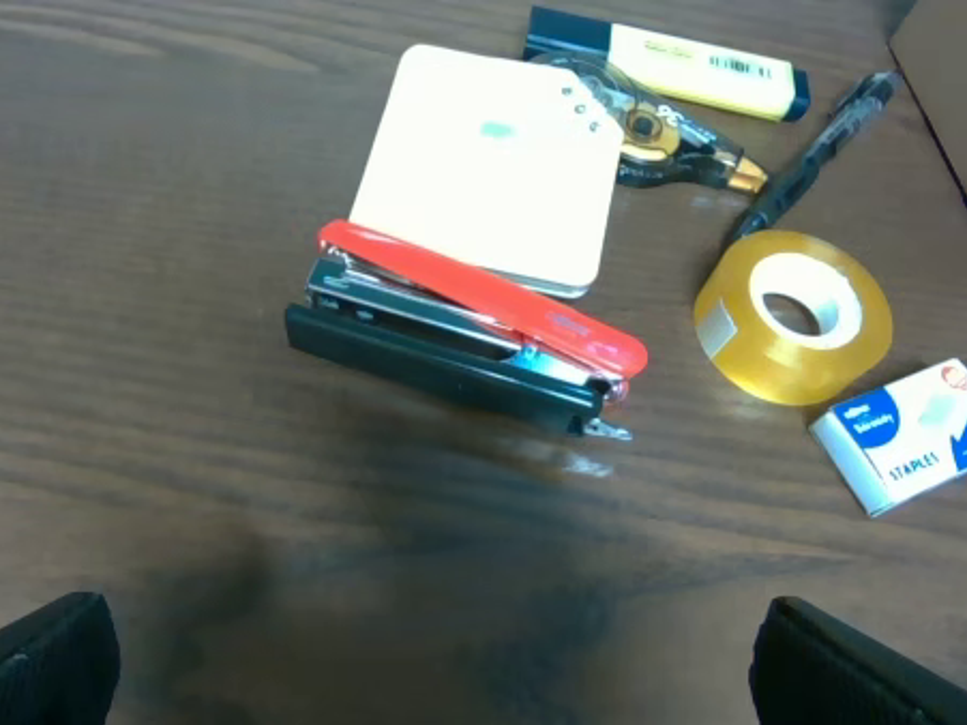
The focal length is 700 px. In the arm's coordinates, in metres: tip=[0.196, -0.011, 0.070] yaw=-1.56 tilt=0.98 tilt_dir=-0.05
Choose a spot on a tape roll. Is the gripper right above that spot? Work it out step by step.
Tape roll: at (747, 370)
Going straight down, the gripper lands at: (395, 698)
Offset right in the image ≈ 0.103 m
Offset up in the image ≈ 0.093 m
Image right, in the arm's axes = (cos(yaw), sin(yaw)) = (cos(-1.56), sin(-1.56)) = (0.011, -1.000)
Image up, in the arm's axes = (-sin(yaw), cos(yaw)) = (1.000, 0.011)
Move = offset right * image right + offset up * image up = 0.103 * (0.011, -1.000) + 0.093 * (1.000, 0.011) = (0.094, -0.102) m
Target = tip + move = (0.196, -0.011) + (0.094, -0.102) = (0.290, -0.113) m
Distance to move = sqrt(0.094^2 + (-0.102)^2) = 0.139 m
Lined up (within 0.02 m)? 0.139 >= 0.02, so no
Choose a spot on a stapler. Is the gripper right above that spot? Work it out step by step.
Stapler: at (468, 333)
Going straight down, the gripper lands at: (395, 698)
Offset right in the image ≈ 0.016 m
Offset up in the image ≈ 0.093 m
Image right, in the arm's axes = (cos(yaw), sin(yaw)) = (cos(-1.56), sin(-1.56)) = (0.011, -1.000)
Image up, in the arm's axes = (-sin(yaw), cos(yaw)) = (1.000, 0.011)
Move = offset right * image right + offset up * image up = 0.016 * (0.011, -1.000) + 0.093 * (1.000, 0.011) = (0.093, -0.015) m
Target = tip + move = (0.196, -0.011) + (0.093, -0.015) = (0.289, -0.026) m
Distance to move = sqrt(0.093^2 + (-0.015)^2) = 0.094 m
Lined up (within 0.02 m)? 0.094 >= 0.02, so no
